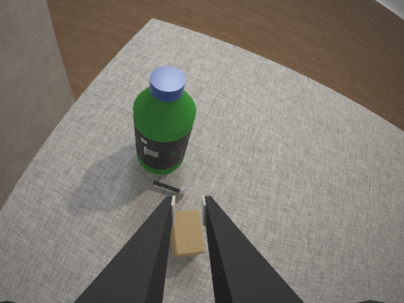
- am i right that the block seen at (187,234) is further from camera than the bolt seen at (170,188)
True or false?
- False
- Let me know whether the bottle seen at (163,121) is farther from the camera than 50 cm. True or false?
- False
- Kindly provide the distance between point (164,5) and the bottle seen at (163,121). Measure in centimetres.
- Around 168.5 cm
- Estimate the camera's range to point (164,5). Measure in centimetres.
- Around 154.6 cm
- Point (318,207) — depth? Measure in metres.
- Around 0.319 m
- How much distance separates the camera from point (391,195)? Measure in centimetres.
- Around 35.4 cm
